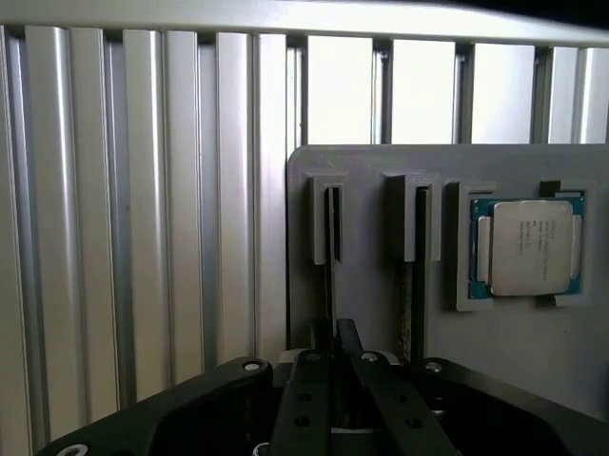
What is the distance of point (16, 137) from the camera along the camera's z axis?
0.163m

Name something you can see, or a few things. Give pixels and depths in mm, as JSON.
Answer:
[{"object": "processor chip", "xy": [532, 247], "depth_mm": 162}, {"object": "ram", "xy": [333, 251], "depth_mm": 146}, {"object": "grey holder", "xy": [514, 352], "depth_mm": 181}]

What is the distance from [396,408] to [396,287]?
0.094 metres

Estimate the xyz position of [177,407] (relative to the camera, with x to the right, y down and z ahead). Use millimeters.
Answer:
(-29, 40, 86)

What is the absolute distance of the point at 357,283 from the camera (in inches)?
6.75

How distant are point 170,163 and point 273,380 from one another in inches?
4.30

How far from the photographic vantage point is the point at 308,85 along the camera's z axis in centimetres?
17.1

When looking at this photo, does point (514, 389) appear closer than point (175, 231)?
Yes

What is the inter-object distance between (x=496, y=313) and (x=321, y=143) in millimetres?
116

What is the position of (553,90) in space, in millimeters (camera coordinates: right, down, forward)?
(122, -70, 181)

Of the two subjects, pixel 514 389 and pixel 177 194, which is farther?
pixel 177 194

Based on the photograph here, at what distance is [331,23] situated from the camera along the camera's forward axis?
170mm

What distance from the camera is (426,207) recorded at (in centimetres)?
14.5

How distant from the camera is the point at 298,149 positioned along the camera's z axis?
0.166 meters

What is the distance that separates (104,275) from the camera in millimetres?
170

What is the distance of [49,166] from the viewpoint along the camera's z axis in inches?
6.49

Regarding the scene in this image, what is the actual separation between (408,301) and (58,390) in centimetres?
16.5
